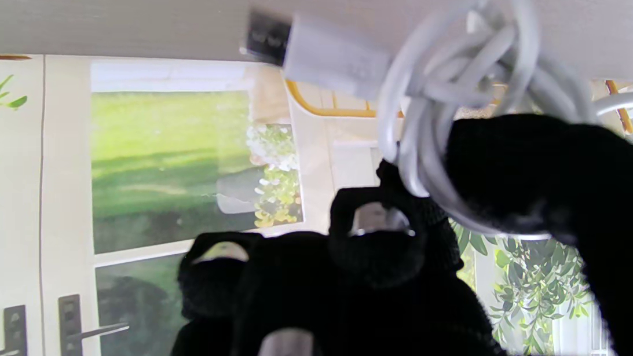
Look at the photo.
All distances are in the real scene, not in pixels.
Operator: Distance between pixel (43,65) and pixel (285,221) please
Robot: 297 millimetres
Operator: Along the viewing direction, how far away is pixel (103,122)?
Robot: 352 millimetres
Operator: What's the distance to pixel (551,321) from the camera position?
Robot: 624 millimetres
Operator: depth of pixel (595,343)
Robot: 678 millimetres
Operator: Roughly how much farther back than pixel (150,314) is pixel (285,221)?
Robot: 62 millimetres
